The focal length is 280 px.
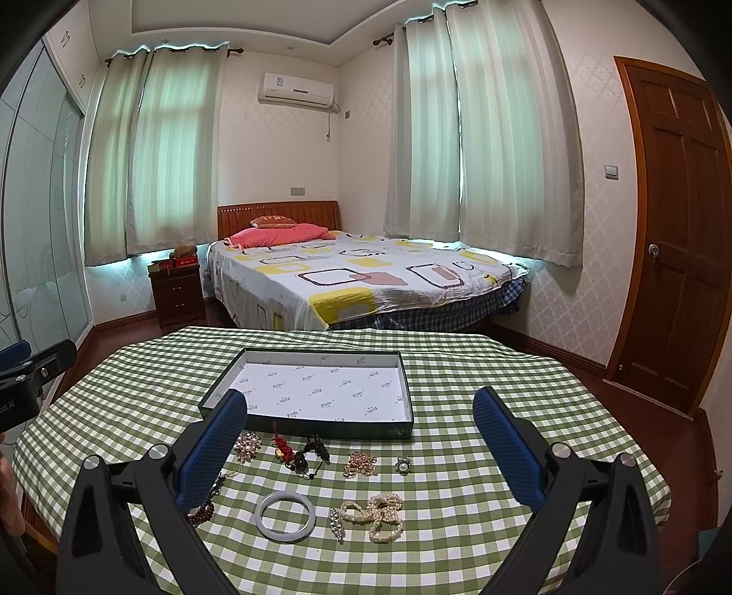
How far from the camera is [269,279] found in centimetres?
101.0

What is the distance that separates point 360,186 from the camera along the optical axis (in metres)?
2.73

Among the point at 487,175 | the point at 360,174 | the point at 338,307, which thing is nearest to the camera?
the point at 338,307

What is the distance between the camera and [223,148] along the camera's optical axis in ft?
7.10

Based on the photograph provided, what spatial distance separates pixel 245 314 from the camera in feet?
4.41

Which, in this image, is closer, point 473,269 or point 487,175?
point 473,269

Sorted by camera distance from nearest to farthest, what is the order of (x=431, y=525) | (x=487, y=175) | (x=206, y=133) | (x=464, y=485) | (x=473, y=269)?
(x=431, y=525), (x=464, y=485), (x=473, y=269), (x=487, y=175), (x=206, y=133)

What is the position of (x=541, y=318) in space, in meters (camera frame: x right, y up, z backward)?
(1.184, -0.023, -1.527)

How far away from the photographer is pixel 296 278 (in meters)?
1.01

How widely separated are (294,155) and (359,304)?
2.55m

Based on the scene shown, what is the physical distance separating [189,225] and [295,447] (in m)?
2.50

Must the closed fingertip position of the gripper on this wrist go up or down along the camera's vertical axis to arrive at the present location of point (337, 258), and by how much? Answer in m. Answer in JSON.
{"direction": "up", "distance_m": 0.326}

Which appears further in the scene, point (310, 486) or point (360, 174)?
point (360, 174)

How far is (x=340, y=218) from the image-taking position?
312.4 cm

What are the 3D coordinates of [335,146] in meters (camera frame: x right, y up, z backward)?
(-0.261, 1.965, -2.848)

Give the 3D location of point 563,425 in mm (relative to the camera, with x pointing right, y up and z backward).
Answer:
(351, -188, -355)

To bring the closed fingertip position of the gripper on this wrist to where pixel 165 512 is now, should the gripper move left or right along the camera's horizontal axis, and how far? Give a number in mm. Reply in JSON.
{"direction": "left", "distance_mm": 47}

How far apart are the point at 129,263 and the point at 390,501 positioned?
2.77 m

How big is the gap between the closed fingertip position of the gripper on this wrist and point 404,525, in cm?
22.9

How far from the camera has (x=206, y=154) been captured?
197.9 centimetres

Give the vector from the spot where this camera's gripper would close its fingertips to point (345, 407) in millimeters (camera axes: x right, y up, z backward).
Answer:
(-21, -115, -315)

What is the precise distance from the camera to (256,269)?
1.21 m

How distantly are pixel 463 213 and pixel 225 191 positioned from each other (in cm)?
216.1

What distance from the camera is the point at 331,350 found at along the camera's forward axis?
0.56 metres

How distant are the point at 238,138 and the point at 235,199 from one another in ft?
2.15

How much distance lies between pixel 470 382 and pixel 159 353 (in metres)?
0.74

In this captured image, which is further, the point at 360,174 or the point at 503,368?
the point at 360,174
